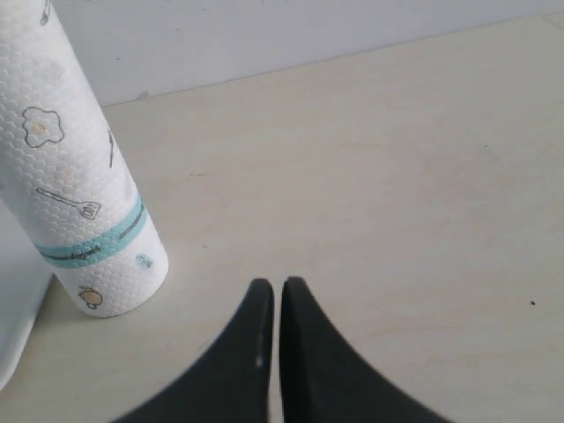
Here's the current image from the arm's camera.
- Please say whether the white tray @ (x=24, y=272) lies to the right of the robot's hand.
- No
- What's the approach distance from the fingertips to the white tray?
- 243mm
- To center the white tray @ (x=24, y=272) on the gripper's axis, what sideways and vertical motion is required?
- Left 226mm, down 131mm
